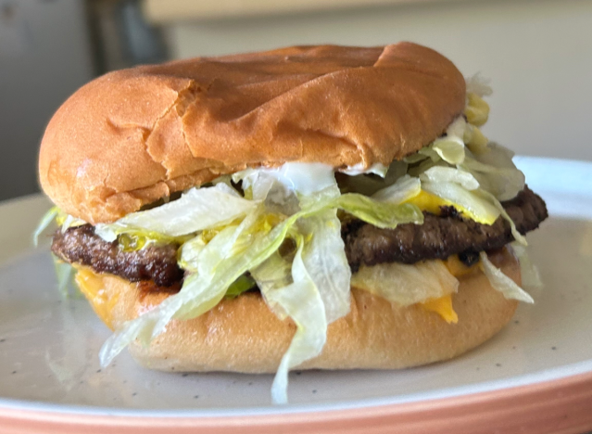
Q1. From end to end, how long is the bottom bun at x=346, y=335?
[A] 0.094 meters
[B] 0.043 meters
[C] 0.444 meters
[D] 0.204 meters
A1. [A]

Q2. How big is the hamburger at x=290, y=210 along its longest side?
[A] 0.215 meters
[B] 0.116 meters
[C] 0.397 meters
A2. [B]

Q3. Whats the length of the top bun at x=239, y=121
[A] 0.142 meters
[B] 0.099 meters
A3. [B]

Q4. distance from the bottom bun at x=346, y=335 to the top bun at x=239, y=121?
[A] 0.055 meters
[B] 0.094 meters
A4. [A]

